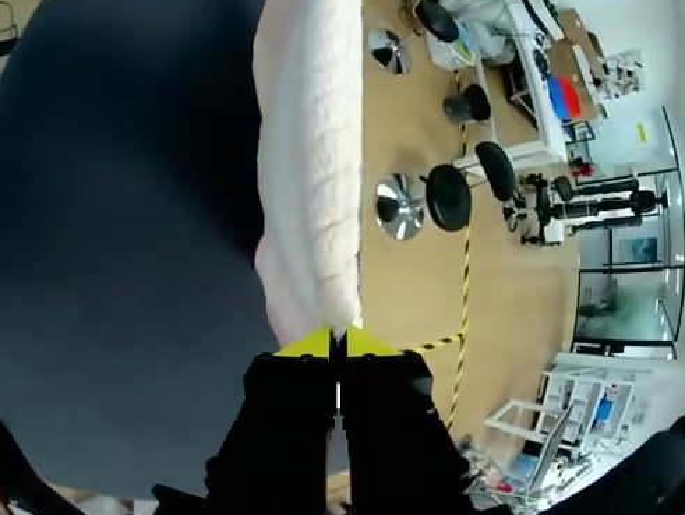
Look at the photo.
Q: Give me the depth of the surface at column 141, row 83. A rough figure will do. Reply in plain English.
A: The surface at column 141, row 83 is at a depth of 0.3m.
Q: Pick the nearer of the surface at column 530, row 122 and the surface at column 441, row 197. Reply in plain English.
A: Looking at the surface at column 530, row 122 and the surface at column 441, row 197, what sits nearer the lens is the surface at column 441, row 197.
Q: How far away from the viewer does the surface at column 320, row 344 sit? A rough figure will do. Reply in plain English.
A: The estimated depth of the surface at column 320, row 344 from the camera is 0.1m.
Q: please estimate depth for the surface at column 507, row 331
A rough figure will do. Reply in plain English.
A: As far as I can tell, the surface at column 507, row 331 is 2.2m from the camera.
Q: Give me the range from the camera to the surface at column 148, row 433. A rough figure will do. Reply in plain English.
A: The range from the camera to the surface at column 148, row 433 is 0.3m.
